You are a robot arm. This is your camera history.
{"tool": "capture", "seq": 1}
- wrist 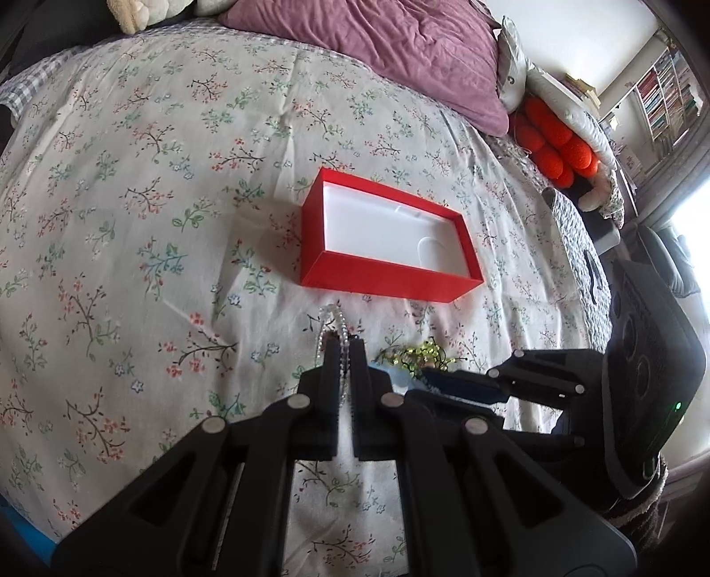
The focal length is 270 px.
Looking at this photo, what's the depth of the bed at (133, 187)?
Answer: ~19.6 cm
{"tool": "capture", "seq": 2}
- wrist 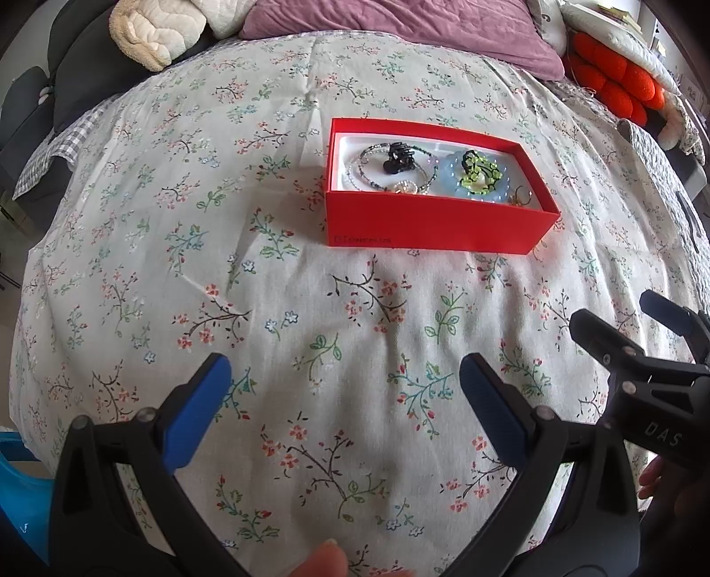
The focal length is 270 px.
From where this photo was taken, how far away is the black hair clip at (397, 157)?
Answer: ~18.8 cm
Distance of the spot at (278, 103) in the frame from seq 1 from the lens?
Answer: ~30.6 cm
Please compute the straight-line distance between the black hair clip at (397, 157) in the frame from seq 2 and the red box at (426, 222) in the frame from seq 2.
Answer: ~5.6 cm
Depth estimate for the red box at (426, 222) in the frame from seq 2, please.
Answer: ~17.5 cm
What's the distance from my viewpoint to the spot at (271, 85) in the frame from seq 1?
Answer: ~29.9 cm
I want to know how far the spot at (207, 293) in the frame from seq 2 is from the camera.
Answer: ~18.0 cm
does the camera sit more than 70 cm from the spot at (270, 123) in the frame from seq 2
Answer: No
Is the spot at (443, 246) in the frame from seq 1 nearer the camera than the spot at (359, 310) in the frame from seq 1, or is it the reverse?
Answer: The spot at (359, 310) in the frame from seq 1
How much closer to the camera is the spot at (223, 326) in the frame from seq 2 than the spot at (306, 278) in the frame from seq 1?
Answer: 5.3 cm
